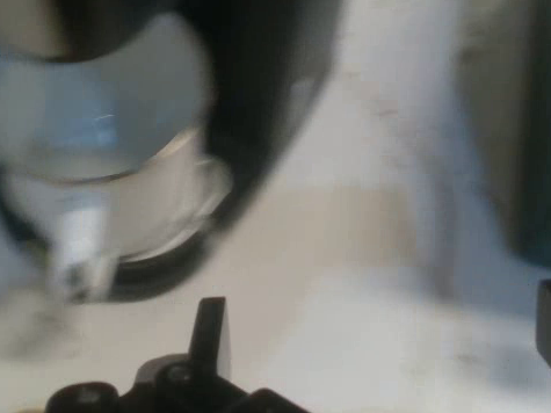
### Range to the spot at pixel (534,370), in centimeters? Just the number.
32.8

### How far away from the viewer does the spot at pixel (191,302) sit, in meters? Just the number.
0.326

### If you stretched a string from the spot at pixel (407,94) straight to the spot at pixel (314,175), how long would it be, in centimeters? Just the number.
7.6

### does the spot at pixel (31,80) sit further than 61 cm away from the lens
no

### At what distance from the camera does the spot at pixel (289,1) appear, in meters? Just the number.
0.262

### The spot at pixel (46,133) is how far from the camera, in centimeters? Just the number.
26.7

